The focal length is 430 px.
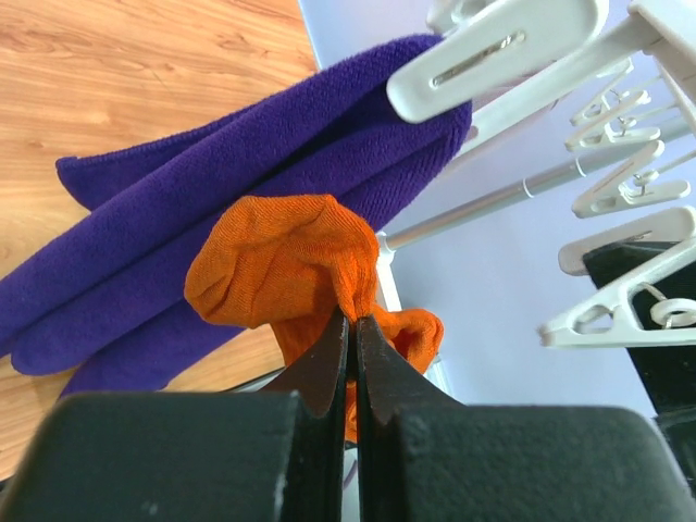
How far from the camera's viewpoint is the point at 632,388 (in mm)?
519

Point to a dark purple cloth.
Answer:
(218, 207)

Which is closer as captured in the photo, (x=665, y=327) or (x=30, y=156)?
(x=665, y=327)

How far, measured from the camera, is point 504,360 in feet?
2.058

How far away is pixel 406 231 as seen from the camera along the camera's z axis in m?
0.590

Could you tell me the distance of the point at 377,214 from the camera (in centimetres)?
13.6

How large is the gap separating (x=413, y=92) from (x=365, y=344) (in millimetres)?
67

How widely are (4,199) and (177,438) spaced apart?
16.41 inches

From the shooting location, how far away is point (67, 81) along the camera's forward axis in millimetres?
401

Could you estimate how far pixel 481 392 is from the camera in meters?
0.659

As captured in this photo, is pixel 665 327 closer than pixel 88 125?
Yes

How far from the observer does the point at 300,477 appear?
40mm

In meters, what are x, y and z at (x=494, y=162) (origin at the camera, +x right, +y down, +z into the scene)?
(0.188, -0.138, 0.574)

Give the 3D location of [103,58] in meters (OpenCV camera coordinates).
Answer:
(-0.259, -0.212, 0.432)

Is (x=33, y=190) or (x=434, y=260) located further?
(x=434, y=260)

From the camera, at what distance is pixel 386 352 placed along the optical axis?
0.336 ft

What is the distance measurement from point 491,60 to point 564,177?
39.3 centimetres

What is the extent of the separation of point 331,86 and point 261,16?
2.010 ft
